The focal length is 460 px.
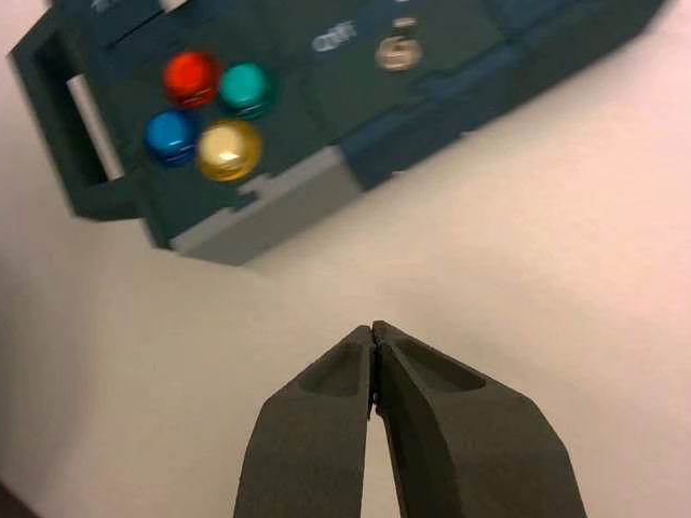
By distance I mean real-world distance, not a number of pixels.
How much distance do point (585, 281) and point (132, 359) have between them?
30.9cm

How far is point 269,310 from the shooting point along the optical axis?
311mm

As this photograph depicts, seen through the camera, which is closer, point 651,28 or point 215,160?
point 215,160

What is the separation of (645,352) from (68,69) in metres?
0.39

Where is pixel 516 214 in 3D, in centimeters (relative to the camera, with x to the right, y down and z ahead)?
(10.7, -2.8, 28.7)

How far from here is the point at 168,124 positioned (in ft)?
0.77

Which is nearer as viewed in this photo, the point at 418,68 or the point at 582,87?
the point at 418,68

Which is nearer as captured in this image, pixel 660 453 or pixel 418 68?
pixel 418 68

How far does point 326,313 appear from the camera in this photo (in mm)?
304

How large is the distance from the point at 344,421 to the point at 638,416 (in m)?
0.26

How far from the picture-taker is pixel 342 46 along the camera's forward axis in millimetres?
232

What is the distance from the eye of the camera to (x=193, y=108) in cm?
24.4

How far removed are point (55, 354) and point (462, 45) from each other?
0.35 meters

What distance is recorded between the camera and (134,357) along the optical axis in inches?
12.91

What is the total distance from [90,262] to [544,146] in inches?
13.02

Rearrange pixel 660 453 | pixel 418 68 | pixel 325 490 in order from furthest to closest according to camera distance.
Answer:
pixel 660 453 → pixel 418 68 → pixel 325 490

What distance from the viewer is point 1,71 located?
37.8cm

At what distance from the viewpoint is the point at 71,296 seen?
344 millimetres

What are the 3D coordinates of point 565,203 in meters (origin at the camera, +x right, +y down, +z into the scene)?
(0.135, -0.034, 0.283)

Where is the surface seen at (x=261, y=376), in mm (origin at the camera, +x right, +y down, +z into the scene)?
(-56, 79, 308)

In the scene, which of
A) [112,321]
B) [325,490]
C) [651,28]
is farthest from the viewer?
[112,321]

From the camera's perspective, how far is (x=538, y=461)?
0.07 meters
